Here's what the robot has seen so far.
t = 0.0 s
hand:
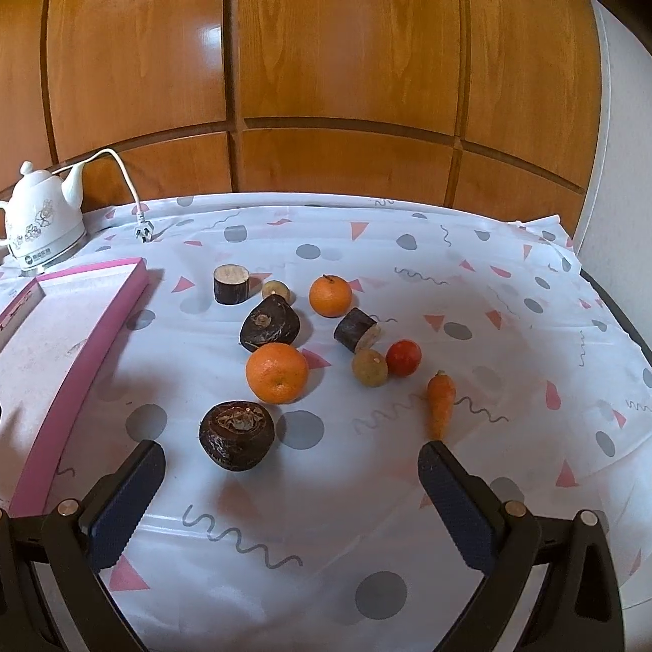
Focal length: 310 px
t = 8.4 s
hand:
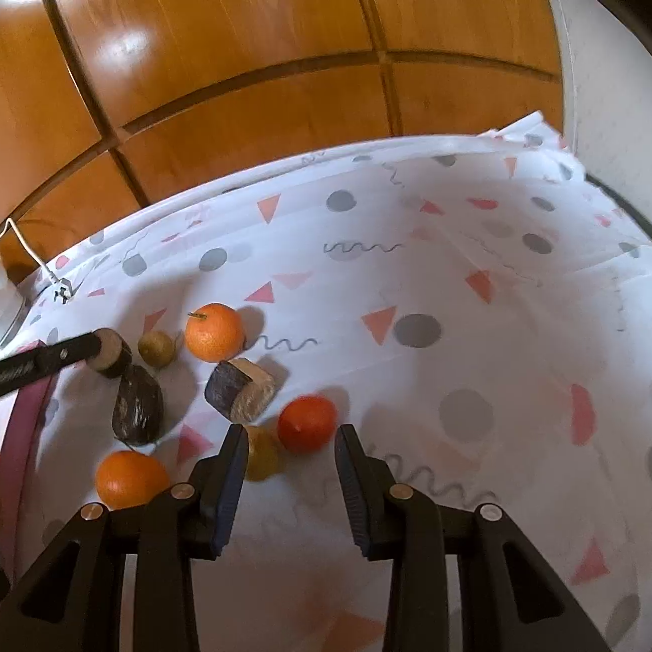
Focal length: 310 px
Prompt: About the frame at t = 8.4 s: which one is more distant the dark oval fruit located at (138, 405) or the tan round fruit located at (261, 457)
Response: The dark oval fruit is the farther one.

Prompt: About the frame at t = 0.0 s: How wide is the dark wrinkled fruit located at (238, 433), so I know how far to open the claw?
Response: The dark wrinkled fruit located at (238, 433): about 4.2 cm.

